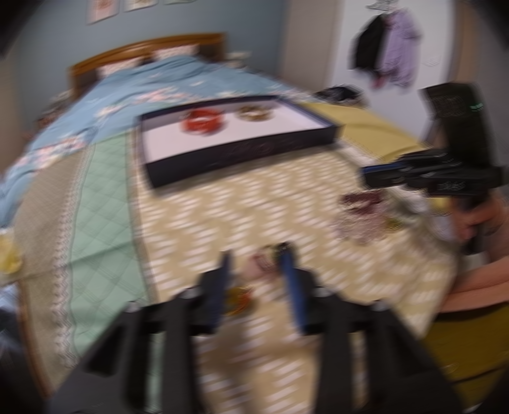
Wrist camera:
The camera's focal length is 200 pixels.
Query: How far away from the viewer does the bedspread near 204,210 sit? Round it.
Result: 17 centimetres.
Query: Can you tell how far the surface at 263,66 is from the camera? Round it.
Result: 221 centimetres.
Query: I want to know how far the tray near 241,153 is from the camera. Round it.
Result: 22 centimetres.
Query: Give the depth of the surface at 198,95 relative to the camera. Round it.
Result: 76 centimetres.
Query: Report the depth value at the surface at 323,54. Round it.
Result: 161 centimetres.
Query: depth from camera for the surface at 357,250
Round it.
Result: 16 centimetres.
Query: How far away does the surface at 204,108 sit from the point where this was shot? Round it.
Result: 33 centimetres.
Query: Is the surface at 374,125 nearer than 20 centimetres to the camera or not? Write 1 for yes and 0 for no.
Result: 0
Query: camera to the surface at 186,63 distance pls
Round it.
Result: 140 centimetres.
